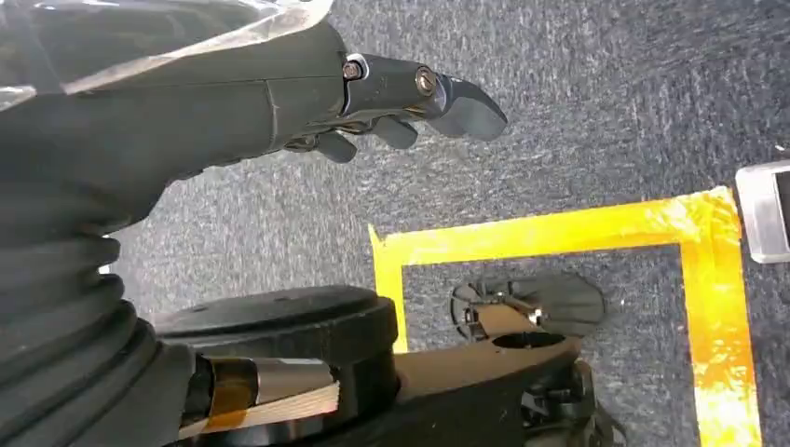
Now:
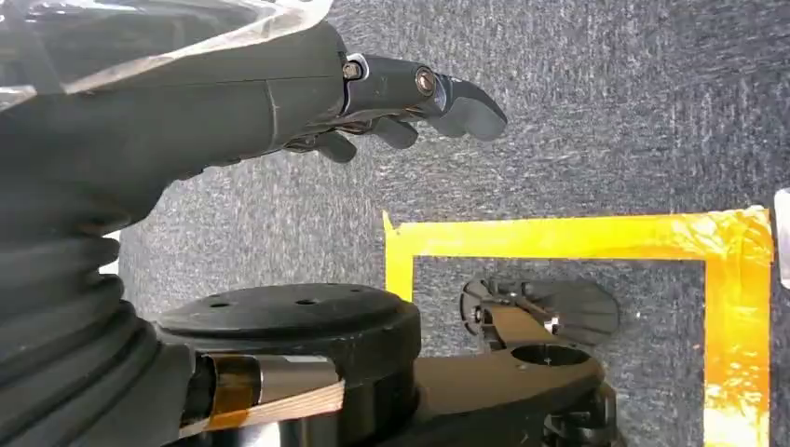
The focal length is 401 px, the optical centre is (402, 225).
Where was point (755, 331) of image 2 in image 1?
[733, 307]
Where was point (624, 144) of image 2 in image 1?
[592, 139]
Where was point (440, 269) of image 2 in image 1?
[428, 276]
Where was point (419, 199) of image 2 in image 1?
[403, 210]
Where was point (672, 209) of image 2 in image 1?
[643, 197]
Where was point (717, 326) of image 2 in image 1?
[697, 305]
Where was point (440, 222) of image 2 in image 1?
[424, 230]
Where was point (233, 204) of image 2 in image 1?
[221, 232]
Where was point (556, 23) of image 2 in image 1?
[517, 31]
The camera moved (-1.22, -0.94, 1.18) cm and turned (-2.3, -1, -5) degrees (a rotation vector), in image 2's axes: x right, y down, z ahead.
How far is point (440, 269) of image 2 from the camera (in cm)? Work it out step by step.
In image 1: (428, 276)
Lens distortion: small
With the camera's turn undone = (428, 276) rotated by (2.3, 1, 5) degrees = (431, 262)
Parallax in x = 431 − 440 = -9 px, too small to triangulate
Depth ≈ 63.6 cm
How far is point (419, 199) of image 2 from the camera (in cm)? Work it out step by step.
In image 1: (403, 210)
Lens distortion: small
With the camera's turn undone = (403, 210) rotated by (2.3, 1, 5) degrees = (412, 194)
Parallax in x = 412 − 419 = -7 px, too small to triangulate
Depth ≈ 66.0 cm
